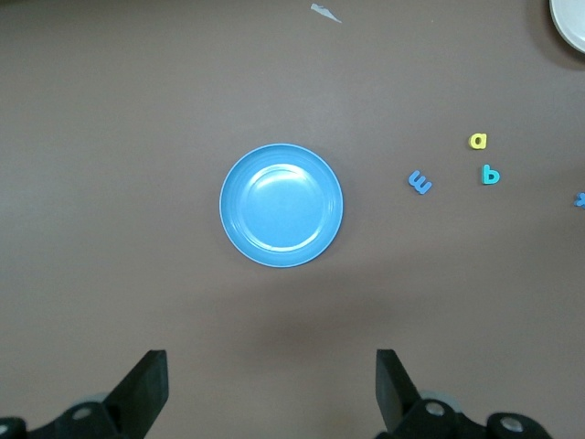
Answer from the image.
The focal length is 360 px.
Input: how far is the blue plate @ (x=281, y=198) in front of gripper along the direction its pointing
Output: 16.8 inches or so.
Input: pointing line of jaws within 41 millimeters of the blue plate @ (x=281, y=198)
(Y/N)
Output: N
